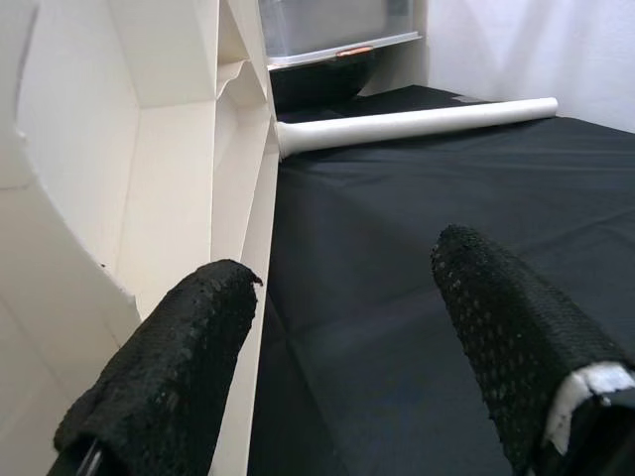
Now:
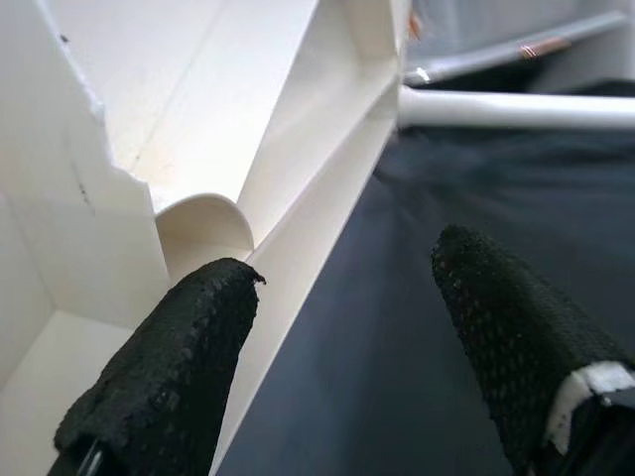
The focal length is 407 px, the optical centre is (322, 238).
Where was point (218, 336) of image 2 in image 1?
on the gripper
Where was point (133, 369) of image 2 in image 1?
on the gripper
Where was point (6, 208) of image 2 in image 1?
out of view
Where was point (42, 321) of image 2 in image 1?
out of view
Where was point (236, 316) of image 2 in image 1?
on the gripper
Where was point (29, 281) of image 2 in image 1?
out of view
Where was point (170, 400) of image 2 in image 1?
on the gripper
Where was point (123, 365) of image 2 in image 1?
on the gripper
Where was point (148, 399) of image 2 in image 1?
on the gripper
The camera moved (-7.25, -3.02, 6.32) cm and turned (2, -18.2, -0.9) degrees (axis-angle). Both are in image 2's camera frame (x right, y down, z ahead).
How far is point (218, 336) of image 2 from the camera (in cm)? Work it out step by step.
In image 1: it moves with the camera, so can't triangulate
Depth by eye ≈ 7.5 cm
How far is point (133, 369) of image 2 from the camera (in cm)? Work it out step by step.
In image 1: it moves with the camera, so can't triangulate
Depth by eye ≈ 6.0 cm
